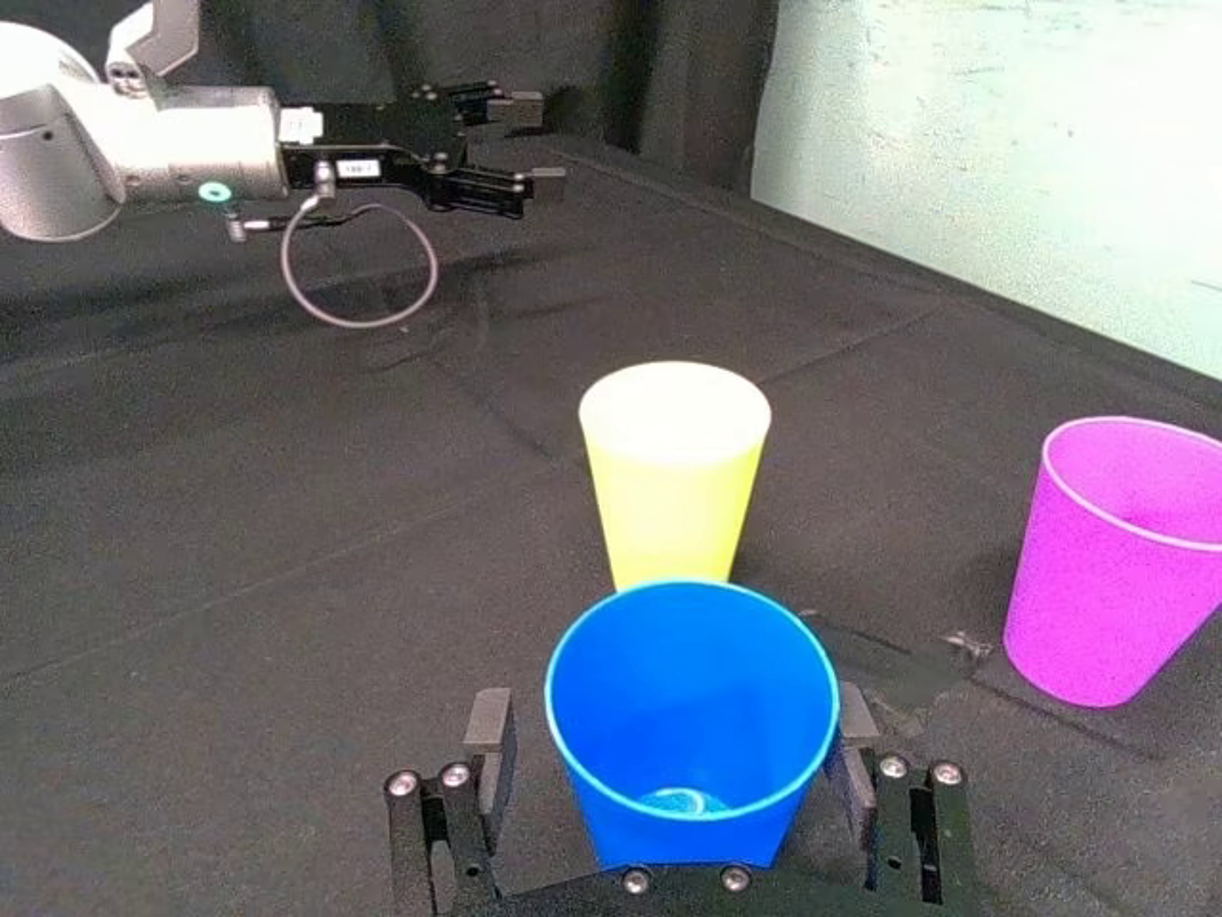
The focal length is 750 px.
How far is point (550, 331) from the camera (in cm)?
48.3
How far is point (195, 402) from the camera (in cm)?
42.3
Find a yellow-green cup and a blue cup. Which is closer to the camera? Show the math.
Yellow-green cup: at (676, 430), depth ≈ 27.9 cm
Blue cup: at (694, 698), depth ≈ 21.2 cm
Comparison: 21.2 < 27.9
Closer to the camera: blue cup
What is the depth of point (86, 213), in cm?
38.2
